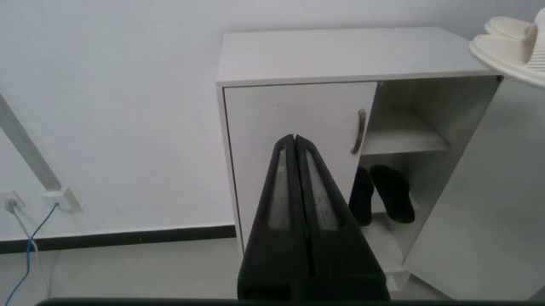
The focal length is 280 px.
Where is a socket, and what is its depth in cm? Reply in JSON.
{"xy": [61, 196], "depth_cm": 89.2}
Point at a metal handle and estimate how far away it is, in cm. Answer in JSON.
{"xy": [362, 114], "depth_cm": 48.3}
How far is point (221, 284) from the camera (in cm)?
99.5
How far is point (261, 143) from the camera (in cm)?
49.5
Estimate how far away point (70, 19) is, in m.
0.613
